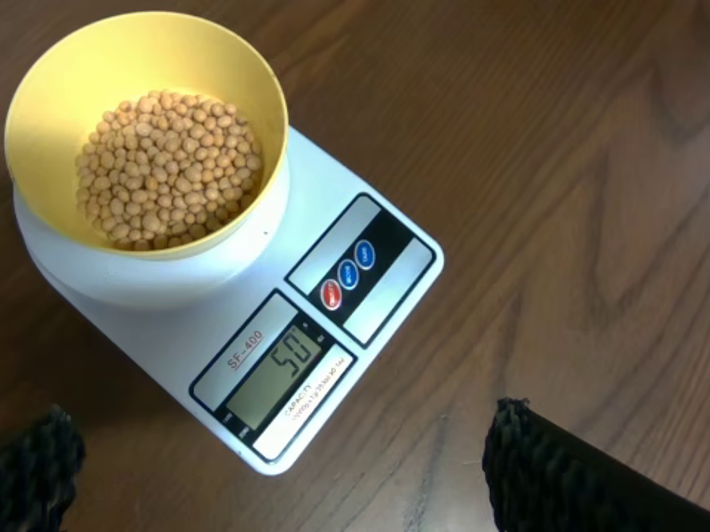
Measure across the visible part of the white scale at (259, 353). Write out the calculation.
True span ≈ 15.0 cm
Edge pixels: (130, 356), (313, 145)
Apparent span = √((313 - 130)² + (356 - 145)²) = 279 px
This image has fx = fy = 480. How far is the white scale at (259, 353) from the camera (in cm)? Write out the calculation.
Distance from the camera = focal length × true span / apparent span = 480 × 15.0 / 279 = 25.8 cm
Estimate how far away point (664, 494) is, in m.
0.064
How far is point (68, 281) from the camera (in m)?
0.229
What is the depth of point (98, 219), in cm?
22.9
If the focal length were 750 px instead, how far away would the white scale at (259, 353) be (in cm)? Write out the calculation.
Distance from the camera = focal length × true span / apparent span = 750 × 15.0 / 279 = 40.3 cm
